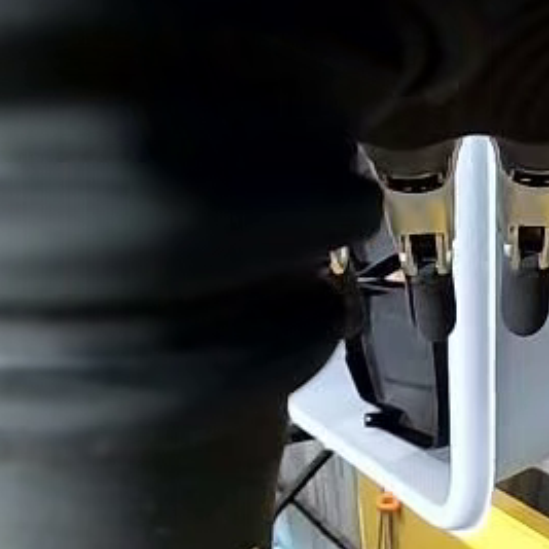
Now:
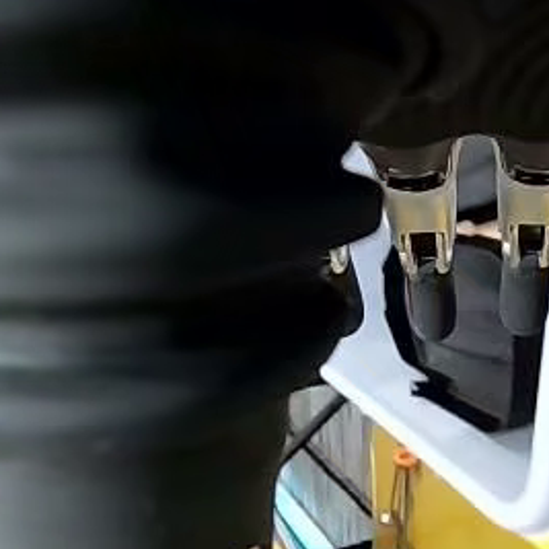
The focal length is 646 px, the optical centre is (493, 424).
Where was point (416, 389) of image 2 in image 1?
[369, 420]
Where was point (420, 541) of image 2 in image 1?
out of view
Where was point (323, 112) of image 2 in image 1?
on the gripper
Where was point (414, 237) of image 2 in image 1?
on the gripper
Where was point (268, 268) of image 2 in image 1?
on the gripper
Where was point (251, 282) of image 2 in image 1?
on the gripper
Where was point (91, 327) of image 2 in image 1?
on the gripper
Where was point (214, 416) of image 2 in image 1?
on the gripper
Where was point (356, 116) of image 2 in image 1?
on the gripper
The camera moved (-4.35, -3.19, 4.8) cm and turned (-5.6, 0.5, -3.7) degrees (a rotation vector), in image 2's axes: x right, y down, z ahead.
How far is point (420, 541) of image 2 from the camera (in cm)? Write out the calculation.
Same point in image 1: out of view, so can't triangulate
Depth by eye ≈ 92.4 cm
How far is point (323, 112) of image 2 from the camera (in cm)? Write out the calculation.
Same point in image 1: it moves with the camera, so can't triangulate
Depth by eye ≈ 5.2 cm
